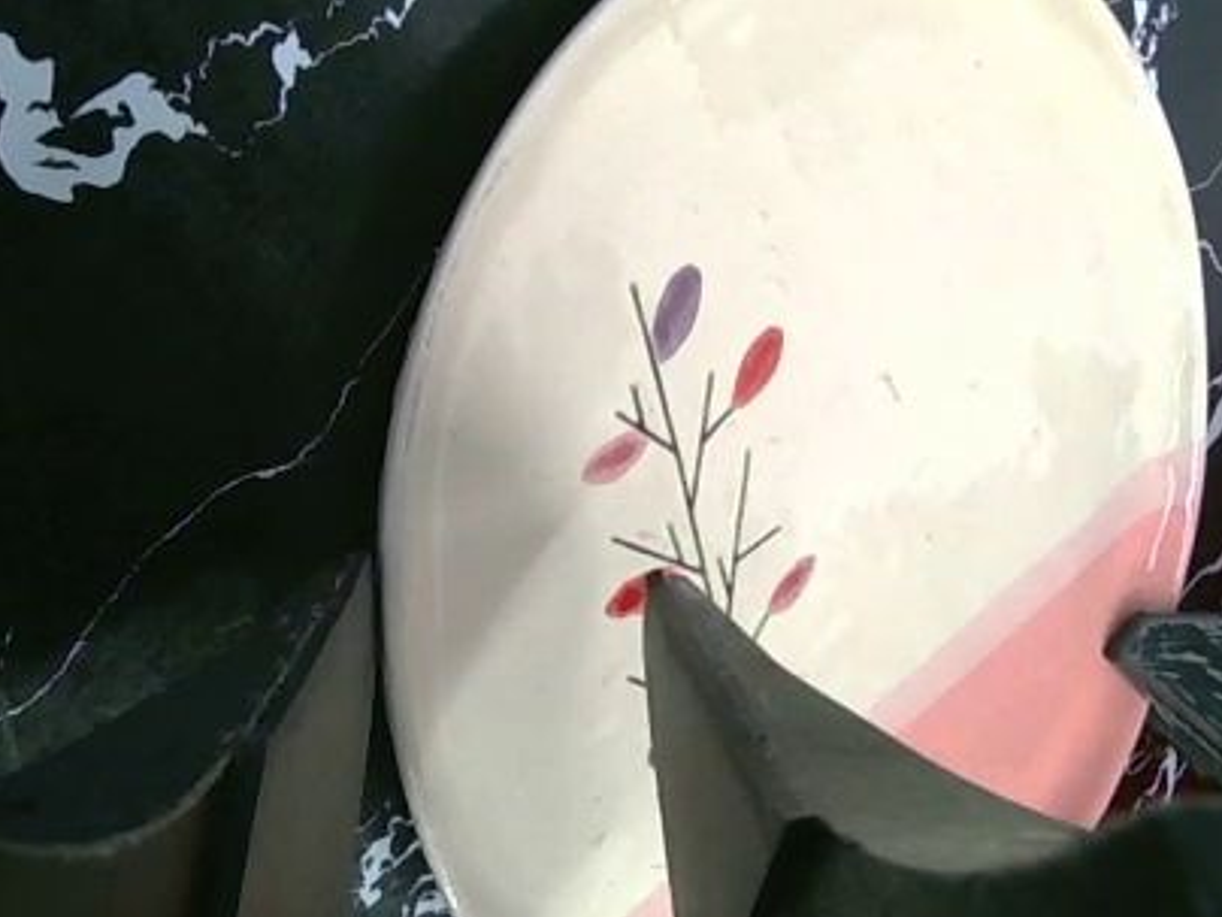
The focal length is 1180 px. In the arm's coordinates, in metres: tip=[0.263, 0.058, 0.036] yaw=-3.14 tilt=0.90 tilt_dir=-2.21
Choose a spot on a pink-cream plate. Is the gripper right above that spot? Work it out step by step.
Pink-cream plate: at (815, 310)
Going straight down, the gripper lands at: (452, 567)
Error right in the picture ≈ 0.070 m
Error up in the picture ≈ 0.033 m
Picture right, in the arm's axes = (cos(yaw), sin(yaw)) = (cos(-3.14), sin(-3.14)) = (-1.000, -0.002)
Picture up, in the arm's axes = (-sin(yaw), cos(yaw)) = (0.002, -1.000)
Move = error right × picture right + error up × picture up = 0.070 × (-1.000, -0.002) + 0.033 × (0.002, -1.000) = (-0.070, -0.033) m
Target = tip + move = (0.263, 0.058) + (-0.070, -0.033) = (0.193, 0.025) m
Length of the move = √((-0.070)² + (-0.033)²) = 0.077 m
Lined up (within 0.02 m)? 0.077 ≥ 0.02, so no
